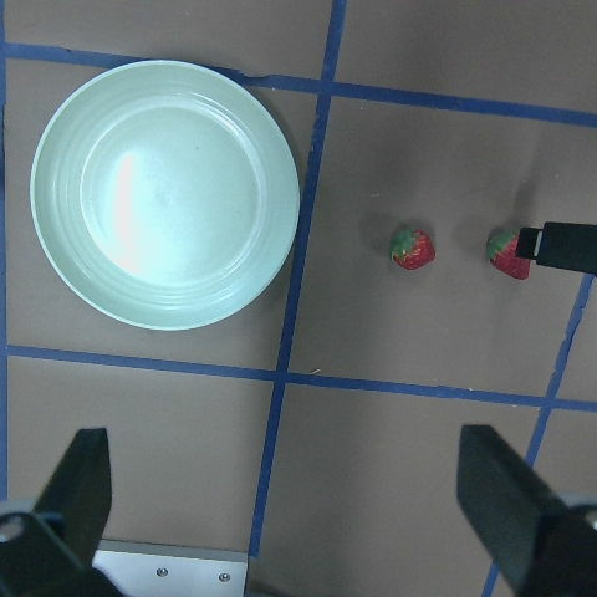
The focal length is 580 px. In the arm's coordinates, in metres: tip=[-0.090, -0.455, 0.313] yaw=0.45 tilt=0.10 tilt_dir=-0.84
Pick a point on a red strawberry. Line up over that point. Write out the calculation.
Red strawberry: at (412, 249)
Where the gripper would land: (253, 230)
Offset right in the image ≈ 0.119 m
Offset up in the image ≈ -0.013 m
Image right, in the arm's axes = (cos(yaw), sin(yaw)) = (cos(0.45), sin(0.45)) = (0.900, 0.435)
Image up, in the arm's axes = (-sin(yaw), cos(yaw)) = (-0.435, 0.900)
Move = offset right × image right + offset up × image up = 0.119 × (0.900, 0.435) + (-0.013) × (-0.435, 0.900) = (0.113, 0.040) m
New position = tip + move = (-0.090, -0.455) + (0.113, 0.040) = (0.023, -0.415) m
Length of the move = √(0.113² + 0.040²) = 0.120 m
Lined up before the move (within 0.02 m)? 0.120 ≥ 0.02, so no
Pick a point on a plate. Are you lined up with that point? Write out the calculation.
Plate: at (166, 193)
Where the gripper would land: (253, 230)
Offset right in the image ≈ -0.066 m
Offset up in the image ≈ 0.029 m
Image right, in the arm's axes = (cos(yaw), sin(yaw)) = (cos(0.45), sin(0.45)) = (0.900, 0.435)
Image up, in the arm's axes = (-sin(yaw), cos(yaw)) = (-0.435, 0.900)
Move = offset right × image right + offset up × image up = -0.066 × (0.900, 0.435) + 0.029 × (-0.435, 0.900) = (-0.072, -0.003) m
New position = tip + move = (-0.090, -0.455) + (-0.072, -0.003) = (-0.162, -0.458) m
Length of the move = √((-0.072)² + (-0.003)²) = 0.072 m
Lined up (within 0.02 m)? 0.072 ≥ 0.02, so no
